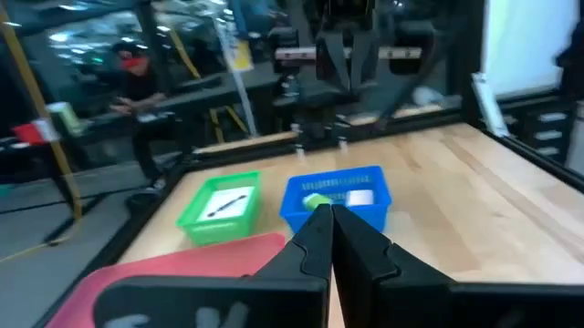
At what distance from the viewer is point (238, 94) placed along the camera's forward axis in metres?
1.046

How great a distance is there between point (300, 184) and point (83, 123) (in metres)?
2.343

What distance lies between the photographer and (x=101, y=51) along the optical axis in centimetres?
287.1

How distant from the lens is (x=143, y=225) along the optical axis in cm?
57.4

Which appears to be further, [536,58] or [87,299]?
[536,58]

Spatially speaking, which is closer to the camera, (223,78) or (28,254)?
(223,78)

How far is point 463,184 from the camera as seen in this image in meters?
0.482

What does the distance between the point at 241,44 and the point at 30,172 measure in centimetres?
400.8

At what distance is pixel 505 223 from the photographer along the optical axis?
0.386 metres

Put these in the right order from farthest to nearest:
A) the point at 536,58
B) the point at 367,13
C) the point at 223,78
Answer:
the point at 223,78 > the point at 536,58 > the point at 367,13

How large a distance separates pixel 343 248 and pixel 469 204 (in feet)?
1.414

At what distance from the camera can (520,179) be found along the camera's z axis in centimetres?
46.0

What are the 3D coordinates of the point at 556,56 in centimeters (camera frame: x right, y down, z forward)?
(58.8, -24.8, 65.7)

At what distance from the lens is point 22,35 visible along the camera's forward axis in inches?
109.99

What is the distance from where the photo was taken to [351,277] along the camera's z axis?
0.075 m

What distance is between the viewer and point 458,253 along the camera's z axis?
0.357 m

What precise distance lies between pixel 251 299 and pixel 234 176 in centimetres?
54.8

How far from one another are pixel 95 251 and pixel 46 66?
79.56 inches

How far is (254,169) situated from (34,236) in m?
3.014

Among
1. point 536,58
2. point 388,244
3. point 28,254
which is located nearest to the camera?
point 388,244

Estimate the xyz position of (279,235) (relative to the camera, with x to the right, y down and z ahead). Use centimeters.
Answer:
(-1.8, 8.3, 36.0)

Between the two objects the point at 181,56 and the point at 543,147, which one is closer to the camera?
the point at 543,147

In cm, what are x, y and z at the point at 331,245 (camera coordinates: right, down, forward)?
(1.0, 2.1, 8.0)
